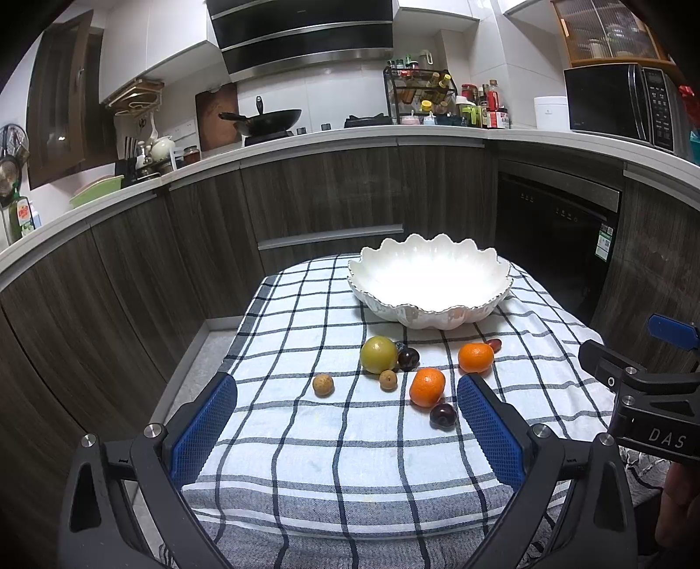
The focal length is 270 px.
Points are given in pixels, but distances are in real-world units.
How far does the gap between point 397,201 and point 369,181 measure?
12.9cm

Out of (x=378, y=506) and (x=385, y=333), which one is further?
(x=385, y=333)

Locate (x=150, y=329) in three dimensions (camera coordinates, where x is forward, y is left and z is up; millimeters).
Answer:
(788, 715, -116)

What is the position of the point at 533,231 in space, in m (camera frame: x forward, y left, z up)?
(0.714, -0.617, 0.217)

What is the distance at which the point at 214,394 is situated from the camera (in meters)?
0.09

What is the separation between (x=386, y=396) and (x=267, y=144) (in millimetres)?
885

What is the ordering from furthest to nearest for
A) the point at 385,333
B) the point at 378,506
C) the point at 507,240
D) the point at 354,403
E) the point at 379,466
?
the point at 507,240, the point at 385,333, the point at 354,403, the point at 379,466, the point at 378,506

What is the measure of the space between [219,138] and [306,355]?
144.7 cm

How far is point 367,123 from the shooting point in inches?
37.44

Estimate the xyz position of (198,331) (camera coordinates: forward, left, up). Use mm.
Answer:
(1128, 700, -160)

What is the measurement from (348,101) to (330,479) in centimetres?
156.2

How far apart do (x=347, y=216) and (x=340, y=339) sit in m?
0.69

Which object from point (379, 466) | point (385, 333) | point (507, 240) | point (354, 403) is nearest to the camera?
point (379, 466)

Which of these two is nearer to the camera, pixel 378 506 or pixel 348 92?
pixel 378 506

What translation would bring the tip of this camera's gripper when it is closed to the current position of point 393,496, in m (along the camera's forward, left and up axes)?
(0.060, -0.041, -0.142)

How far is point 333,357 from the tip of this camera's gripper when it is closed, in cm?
24.0

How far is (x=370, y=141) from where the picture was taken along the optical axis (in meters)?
0.83

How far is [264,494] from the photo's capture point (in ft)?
0.65

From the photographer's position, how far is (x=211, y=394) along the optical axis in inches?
3.32

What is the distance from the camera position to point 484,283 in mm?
441

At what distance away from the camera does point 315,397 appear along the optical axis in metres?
0.31

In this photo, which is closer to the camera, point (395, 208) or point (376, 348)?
point (376, 348)

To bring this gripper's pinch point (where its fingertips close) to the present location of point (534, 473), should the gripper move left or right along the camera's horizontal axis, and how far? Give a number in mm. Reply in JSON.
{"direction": "right", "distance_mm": 48}

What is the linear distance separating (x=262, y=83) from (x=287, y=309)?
1.38 m

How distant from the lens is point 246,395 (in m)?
0.32

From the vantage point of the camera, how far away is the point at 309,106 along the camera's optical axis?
118.0 cm

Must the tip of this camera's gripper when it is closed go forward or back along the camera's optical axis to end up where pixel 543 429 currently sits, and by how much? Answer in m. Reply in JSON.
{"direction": "back", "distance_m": 0.071}
